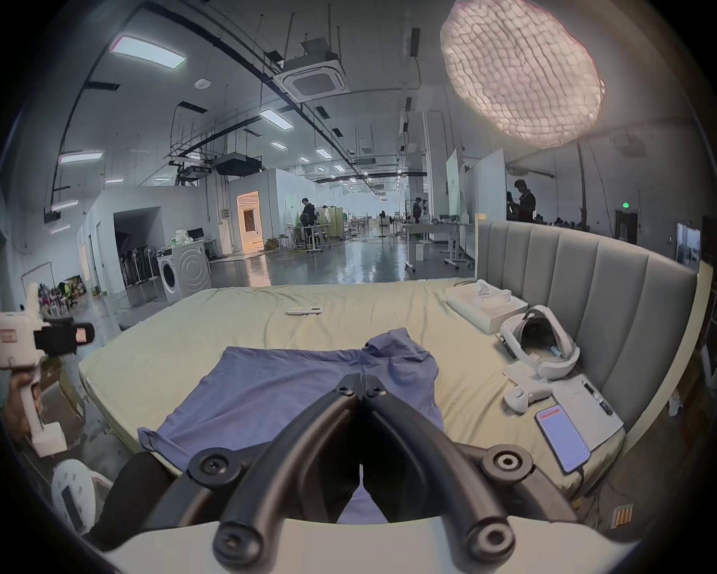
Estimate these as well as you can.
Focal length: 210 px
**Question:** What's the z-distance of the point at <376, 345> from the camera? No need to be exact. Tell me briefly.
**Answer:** The range from the camera to the point at <376, 345> is 0.54 meters.

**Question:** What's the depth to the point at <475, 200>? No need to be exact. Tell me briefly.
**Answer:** The point at <475, 200> has a depth from the camera of 3.22 meters.

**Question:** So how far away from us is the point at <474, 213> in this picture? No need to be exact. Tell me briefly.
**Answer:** The point at <474, 213> appears at a camera distance of 3.33 meters.

